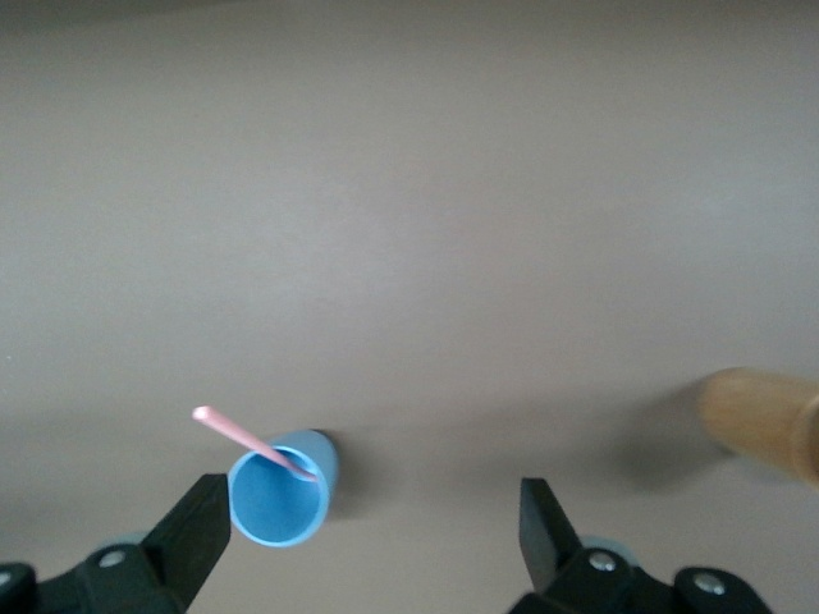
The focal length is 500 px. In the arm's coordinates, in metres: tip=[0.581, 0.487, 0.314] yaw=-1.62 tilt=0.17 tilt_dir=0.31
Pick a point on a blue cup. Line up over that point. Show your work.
Blue cup: at (279, 508)
Where the gripper would land: (418, 383)
Gap right in the image ≈ -0.114 m
Gap up in the image ≈ -0.097 m
Image right, in the arm's axes = (cos(yaw), sin(yaw)) = (cos(-1.62), sin(-1.62)) = (-0.049, -0.999)
Image up, in the arm's axes = (-sin(yaw), cos(yaw)) = (0.999, -0.049)
Move = gap right × image right + gap up × image up = -0.114 × (-0.049, -0.999) + (-0.097) × (0.999, -0.049) = (-0.091, 0.119) m
Target = tip + move = (0.581, 0.487) + (-0.091, 0.119) = (0.490, 0.606) m
Distance to move = √((-0.091)² + 0.119²) = 0.150 m
Already lined up (within 0.02 m)? 0.150 ≥ 0.02, so no
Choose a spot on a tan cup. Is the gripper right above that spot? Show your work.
Tan cup: at (760, 415)
Where the gripper would land: (418, 383)
Gap right in the image ≈ 0.279 m
Gap up in the image ≈ -0.019 m
Image right, in the arm's axes = (cos(yaw), sin(yaw)) = (cos(-1.62), sin(-1.62)) = (-0.049, -0.999)
Image up, in the arm's axes = (-sin(yaw), cos(yaw)) = (0.999, -0.049)
Move = gap right × image right + gap up × image up = 0.279 × (-0.049, -0.999) + (-0.019) × (0.999, -0.049) = (-0.033, -0.278) m
Target = tip + move = (0.581, 0.487) + (-0.033, -0.278) = (0.548, 0.209) m
Distance to move = √((-0.033)² + (-0.278)²) = 0.280 m
Lined up (within 0.02 m)? 0.280 ≥ 0.02, so no
